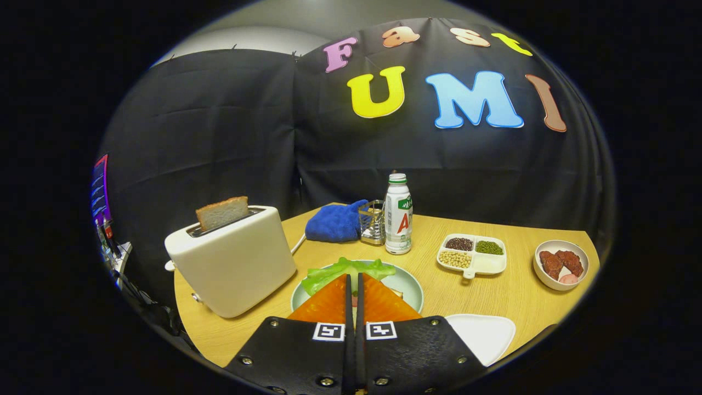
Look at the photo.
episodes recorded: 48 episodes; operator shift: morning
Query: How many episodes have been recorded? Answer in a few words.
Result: 48 episodes
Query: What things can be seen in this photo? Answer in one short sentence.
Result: There is a white toaster with bread, a blue cloth, a metal rack, a white bottle, a plate with leafy greens, a divided dish, a bowl of food and colourful letters on a black curtain.
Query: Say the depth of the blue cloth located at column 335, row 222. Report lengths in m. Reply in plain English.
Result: In this image, the depth of the blue cloth located at column 335, row 222 is roughly 0.506 m.
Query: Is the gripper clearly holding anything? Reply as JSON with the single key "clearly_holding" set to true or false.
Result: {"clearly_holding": false}
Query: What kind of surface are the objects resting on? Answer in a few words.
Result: A light wooden table
